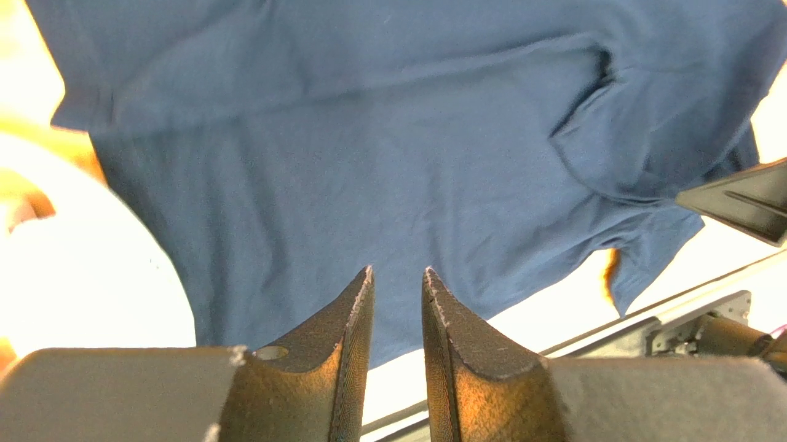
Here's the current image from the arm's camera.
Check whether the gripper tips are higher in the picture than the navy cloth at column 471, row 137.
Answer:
No.
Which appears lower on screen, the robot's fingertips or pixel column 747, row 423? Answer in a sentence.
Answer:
In the picture, pixel column 747, row 423 appears lower than the robot's fingertips.
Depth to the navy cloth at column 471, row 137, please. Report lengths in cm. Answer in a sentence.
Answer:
The scene depth at the navy cloth at column 471, row 137 is 32.8 centimeters.
